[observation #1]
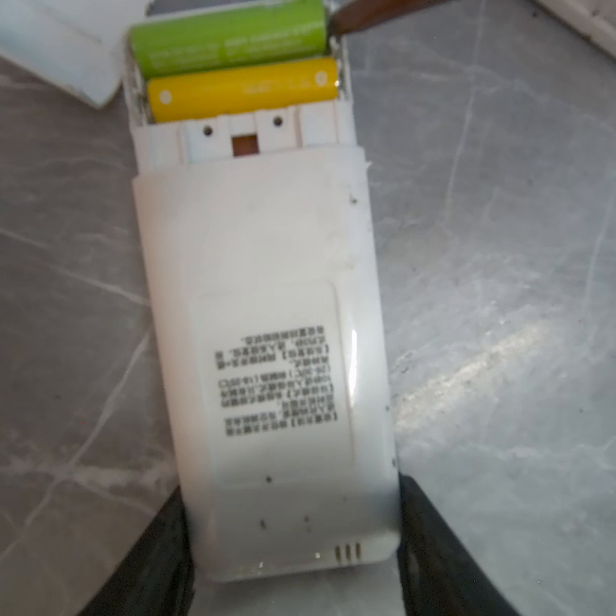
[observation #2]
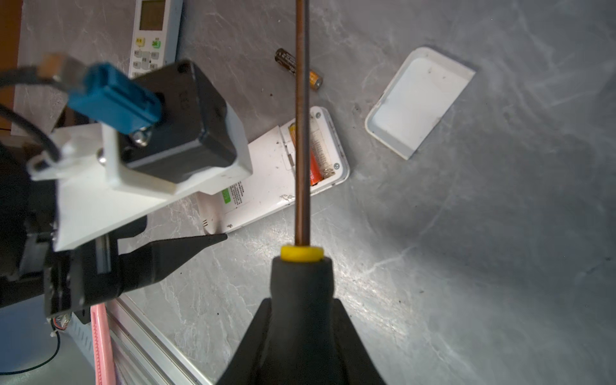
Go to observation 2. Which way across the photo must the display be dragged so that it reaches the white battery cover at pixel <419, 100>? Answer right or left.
right
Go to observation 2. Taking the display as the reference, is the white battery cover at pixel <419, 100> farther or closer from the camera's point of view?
closer
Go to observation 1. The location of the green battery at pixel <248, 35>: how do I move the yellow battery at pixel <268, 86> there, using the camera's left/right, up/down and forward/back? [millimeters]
left by 4mm; up by 10mm; back by 0mm
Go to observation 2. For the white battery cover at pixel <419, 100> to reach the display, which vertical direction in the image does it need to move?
up
